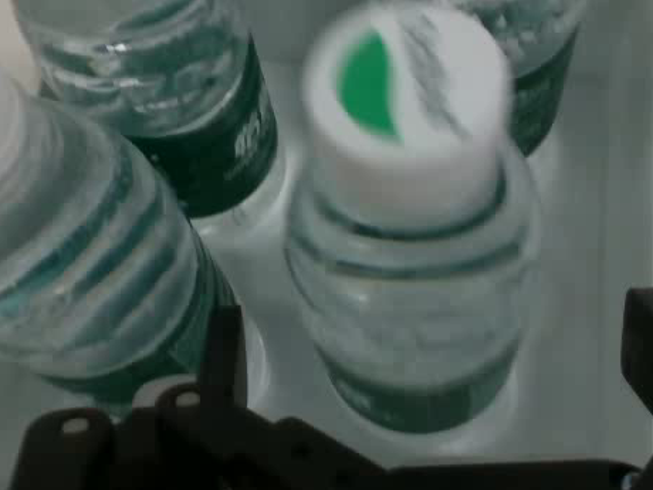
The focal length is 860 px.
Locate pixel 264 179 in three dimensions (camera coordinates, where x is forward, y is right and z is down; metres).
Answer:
(0.307, -0.022, -0.024)

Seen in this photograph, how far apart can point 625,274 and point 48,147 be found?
0.19 metres

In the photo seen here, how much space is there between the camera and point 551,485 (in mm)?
112

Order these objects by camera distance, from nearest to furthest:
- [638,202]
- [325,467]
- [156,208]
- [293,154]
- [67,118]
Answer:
[325,467] < [67,118] < [156,208] < [638,202] < [293,154]

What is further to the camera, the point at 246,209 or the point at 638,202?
the point at 246,209

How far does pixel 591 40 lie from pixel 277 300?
5.96 inches

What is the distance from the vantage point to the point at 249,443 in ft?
0.39

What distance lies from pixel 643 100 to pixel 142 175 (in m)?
0.16

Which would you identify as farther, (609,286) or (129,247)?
(609,286)

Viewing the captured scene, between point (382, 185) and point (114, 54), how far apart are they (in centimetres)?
10.3

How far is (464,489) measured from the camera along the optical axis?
11.2 centimetres

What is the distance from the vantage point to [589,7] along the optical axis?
0.31m

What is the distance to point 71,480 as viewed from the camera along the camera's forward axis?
114 mm

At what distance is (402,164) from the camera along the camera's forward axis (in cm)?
13.4

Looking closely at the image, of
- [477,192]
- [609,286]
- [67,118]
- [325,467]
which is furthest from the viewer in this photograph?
[609,286]

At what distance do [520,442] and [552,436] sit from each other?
11mm

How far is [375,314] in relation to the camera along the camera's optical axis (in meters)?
0.18

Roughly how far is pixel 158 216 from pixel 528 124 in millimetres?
128

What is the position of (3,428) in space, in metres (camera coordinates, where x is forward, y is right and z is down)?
(0.274, -0.103, 0.059)

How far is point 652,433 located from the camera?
0.24m

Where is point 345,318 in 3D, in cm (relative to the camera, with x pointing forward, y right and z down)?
(18.3, 0.4, 1.6)

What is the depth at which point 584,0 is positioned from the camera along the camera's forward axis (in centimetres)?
23.2

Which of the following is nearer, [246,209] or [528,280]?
[528,280]
